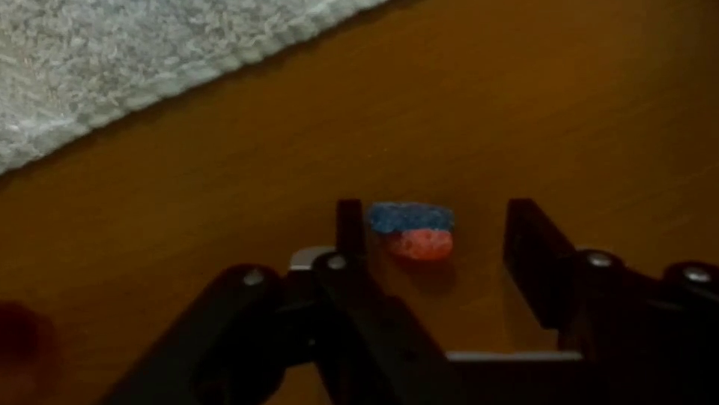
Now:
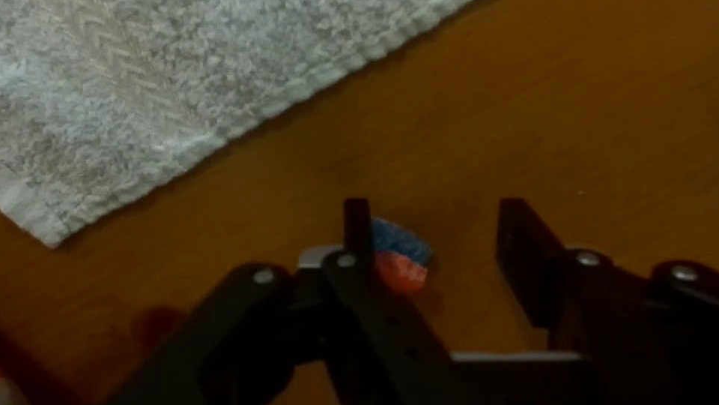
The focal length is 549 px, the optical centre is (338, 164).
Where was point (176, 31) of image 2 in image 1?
[39, 6]
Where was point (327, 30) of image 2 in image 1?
[201, 26]
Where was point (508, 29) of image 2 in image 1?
[387, 50]
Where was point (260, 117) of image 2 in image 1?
[125, 108]
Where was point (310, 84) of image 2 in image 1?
[181, 80]
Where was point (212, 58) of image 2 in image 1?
[76, 39]
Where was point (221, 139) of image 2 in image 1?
[83, 127]
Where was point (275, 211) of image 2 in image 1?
[139, 210]
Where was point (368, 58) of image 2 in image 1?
[243, 61]
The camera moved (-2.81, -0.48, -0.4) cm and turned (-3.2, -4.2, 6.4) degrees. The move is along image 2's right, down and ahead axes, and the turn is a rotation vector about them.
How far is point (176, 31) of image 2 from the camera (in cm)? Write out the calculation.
Same point in image 1: (39, 6)
Lens distortion: small
Without the rotation = (39, 6) rotated by (3.2, 4.2, -6.4) degrees = (68, 11)
Shift in x = 68 - 176 = -108 px
Pixels from centre = 68 - 338 = -270 px
Depth = (focal length · move right - pixels from centre · move ahead) / shift = (549 · (-2.81) - (-270) · (-0.4)) / (-108) = (-1542.69 - 108) / (-108) = -1650.69 / (-108) = 15.3 cm
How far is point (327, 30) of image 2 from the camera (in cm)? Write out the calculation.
Same point in image 1: (201, 26)
Lens distortion: small
Without the rotation = (201, 26) rotated by (3.2, 4.2, -6.4) degrees = (225, 10)
Shift in x = 225 - 327 = -102 px
Pixels from centre = 225 - 338 = -113 px
Depth = (focal length · move right - pixels from centre · move ahead) / shift = (549 · (-2.81) - (-113) · (-0.4)) / (-102) = (-1542.69 - 45.2) / (-102) = -1587.89 / (-102) = 15.6 cm
